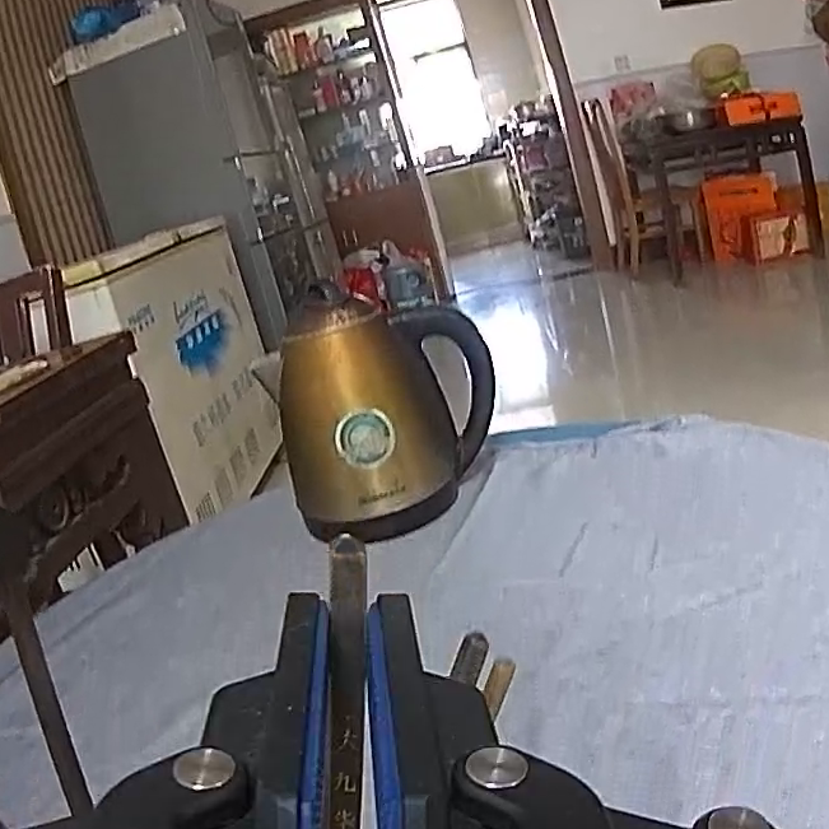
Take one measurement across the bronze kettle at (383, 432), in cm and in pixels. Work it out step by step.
Physical size ≈ 20.0 cm
Opposite edges: (375, 541), (393, 315)
Size in the image = sqrt((393 - 375)^2 + (541 - 315)^2) = 227 px
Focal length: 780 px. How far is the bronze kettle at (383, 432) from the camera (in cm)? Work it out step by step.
Depth = focal length * physical size / size in the image = 780 * 20.0 / 227 = 68.7 cm
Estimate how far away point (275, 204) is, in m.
3.240
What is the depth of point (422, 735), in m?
0.087
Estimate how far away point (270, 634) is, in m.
0.590
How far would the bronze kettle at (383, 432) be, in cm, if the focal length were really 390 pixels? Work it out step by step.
Depth = focal length * physical size / size in the image = 390 * 20.0 / 227 = 34.4 cm
